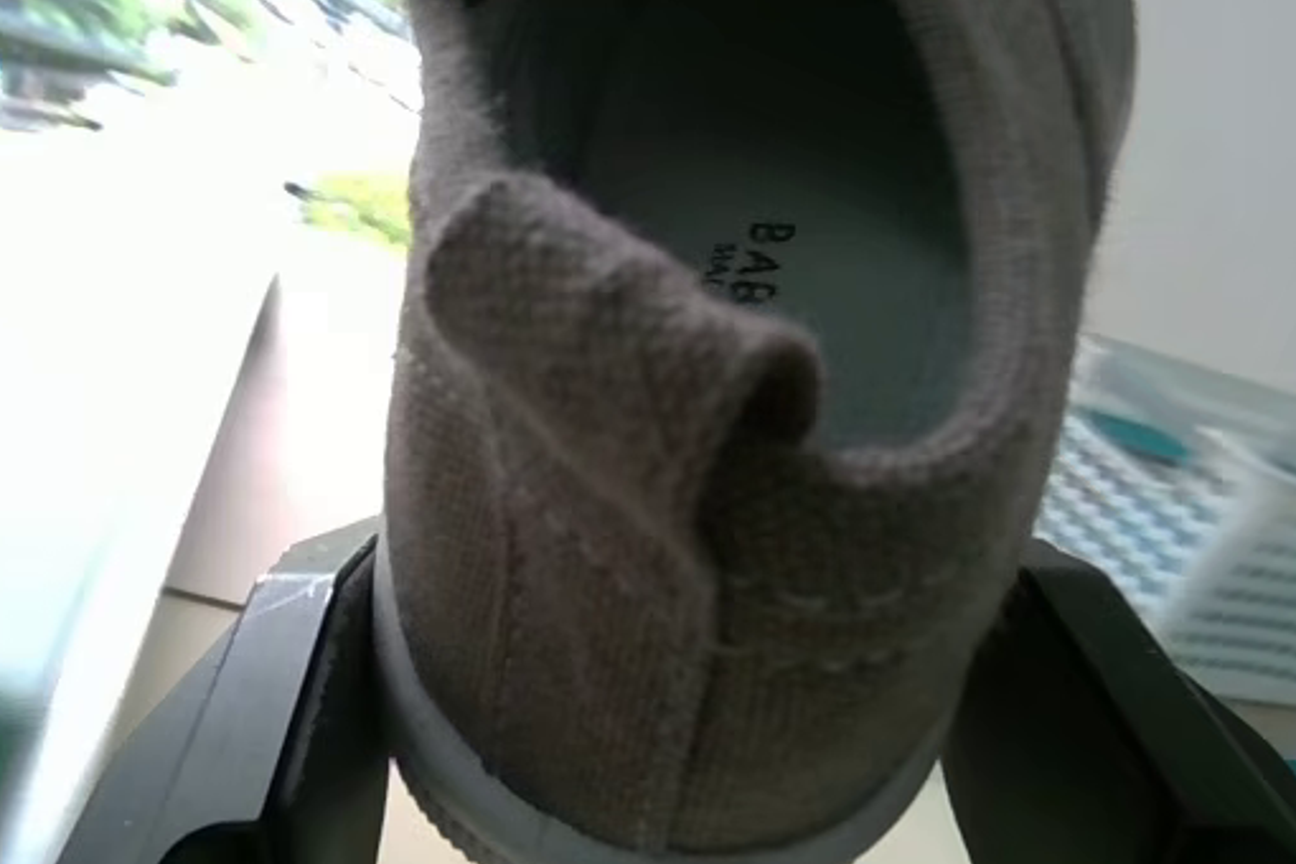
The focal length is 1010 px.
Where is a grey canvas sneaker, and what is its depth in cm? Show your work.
Position in the image: (608, 621)
Edge pixels: (394, 396), (1059, 411)
Size in pixels = √((1059 − 394)² + (411 − 396)²) = 665 px
True size ≈ 4.1 cm
Distance = focal length × true size ÷ size in pixels = 1010 × 4.1 ÷ 665 = 6.2 cm
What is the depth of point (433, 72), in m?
0.065
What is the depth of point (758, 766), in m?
0.061
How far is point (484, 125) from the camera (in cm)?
6.1
